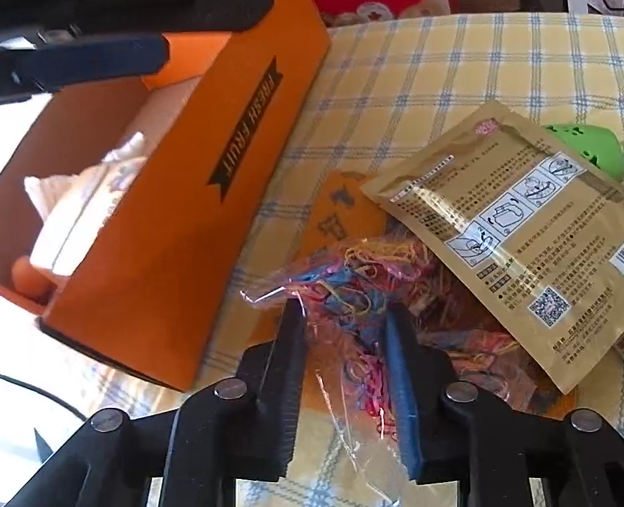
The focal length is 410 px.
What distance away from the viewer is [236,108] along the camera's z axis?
0.206 meters

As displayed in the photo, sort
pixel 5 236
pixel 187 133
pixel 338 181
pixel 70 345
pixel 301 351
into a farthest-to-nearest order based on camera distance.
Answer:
1. pixel 5 236
2. pixel 338 181
3. pixel 187 133
4. pixel 70 345
5. pixel 301 351

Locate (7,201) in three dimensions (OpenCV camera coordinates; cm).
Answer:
(-28.0, -3.7, 30.0)

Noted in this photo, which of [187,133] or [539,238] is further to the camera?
[187,133]

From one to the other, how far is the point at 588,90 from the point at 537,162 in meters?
0.100

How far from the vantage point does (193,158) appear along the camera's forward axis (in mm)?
182

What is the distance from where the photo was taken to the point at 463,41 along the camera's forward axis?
0.258m

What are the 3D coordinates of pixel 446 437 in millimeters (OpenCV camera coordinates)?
(25, 36, 71)

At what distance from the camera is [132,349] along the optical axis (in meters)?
0.170

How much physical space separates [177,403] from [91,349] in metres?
0.069

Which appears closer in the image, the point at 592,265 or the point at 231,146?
the point at 592,265

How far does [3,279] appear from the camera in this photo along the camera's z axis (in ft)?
0.976

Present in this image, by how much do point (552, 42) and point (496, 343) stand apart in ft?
0.749

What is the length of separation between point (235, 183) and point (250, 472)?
16.9 centimetres

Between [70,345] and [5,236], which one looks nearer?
[70,345]

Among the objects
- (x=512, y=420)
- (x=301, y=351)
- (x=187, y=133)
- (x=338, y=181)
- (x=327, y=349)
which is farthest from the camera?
(x=338, y=181)

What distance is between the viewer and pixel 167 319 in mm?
186

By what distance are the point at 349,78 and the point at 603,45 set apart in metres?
0.193

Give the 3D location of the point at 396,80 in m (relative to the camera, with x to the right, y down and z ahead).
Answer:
(0.058, -0.120, 0.265)

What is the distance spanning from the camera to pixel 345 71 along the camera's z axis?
29.2 cm

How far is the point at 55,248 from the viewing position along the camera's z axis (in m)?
0.219

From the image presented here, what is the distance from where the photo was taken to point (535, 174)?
0.498ft

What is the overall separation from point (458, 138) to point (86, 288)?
17.7 centimetres
